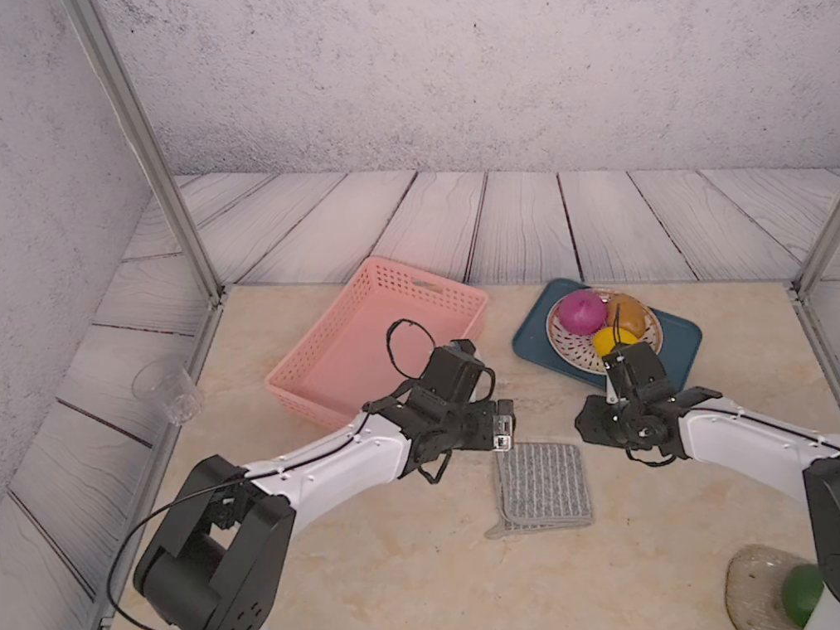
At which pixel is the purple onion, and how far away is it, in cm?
(580, 312), 110.9 cm
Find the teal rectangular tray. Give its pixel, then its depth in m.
(532, 341), 1.143 m
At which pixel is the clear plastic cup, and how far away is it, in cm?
(169, 385), 104.8 cm
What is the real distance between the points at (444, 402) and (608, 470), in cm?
39.0
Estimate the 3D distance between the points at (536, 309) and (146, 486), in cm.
73.1
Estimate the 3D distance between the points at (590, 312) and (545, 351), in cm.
10.6
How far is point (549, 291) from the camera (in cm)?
120.8
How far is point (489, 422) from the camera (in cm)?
81.1
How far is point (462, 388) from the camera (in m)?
0.728
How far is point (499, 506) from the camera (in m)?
0.921
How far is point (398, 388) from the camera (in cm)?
72.3
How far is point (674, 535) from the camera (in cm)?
91.7
